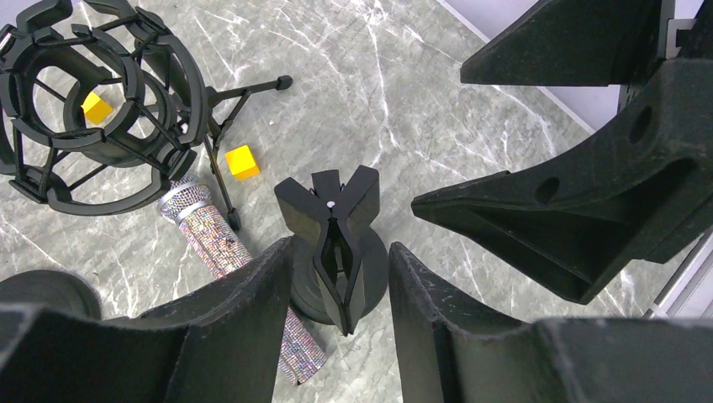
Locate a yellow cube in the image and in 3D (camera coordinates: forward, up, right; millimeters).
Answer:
(241, 161), at (369, 43, -116)

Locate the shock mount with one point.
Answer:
[93,126]

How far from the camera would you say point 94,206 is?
0.162 m

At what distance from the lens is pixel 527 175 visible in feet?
0.377

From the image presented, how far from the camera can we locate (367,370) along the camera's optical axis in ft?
1.163

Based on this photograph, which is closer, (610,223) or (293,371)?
(610,223)

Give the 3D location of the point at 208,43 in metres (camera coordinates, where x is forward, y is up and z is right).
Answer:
(0.426, 0.190, -0.174)

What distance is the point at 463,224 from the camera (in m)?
0.159

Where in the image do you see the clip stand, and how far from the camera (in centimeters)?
(335, 227), 15.9 centimeters

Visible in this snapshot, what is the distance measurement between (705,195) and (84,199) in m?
0.466

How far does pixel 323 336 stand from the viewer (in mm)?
359

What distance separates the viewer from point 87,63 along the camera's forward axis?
6.59 inches

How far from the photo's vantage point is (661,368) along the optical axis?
31mm

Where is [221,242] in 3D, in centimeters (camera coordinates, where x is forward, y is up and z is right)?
(33.5, -3.6, -12.4)

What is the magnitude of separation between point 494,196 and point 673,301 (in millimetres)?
410

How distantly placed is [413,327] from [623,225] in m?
0.067

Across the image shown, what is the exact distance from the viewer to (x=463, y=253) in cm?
38.7

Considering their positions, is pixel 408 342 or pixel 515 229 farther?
pixel 515 229

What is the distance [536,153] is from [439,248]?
164 millimetres

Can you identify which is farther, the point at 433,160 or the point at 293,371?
the point at 433,160

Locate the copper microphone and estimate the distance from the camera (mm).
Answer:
(224, 243), 335 mm
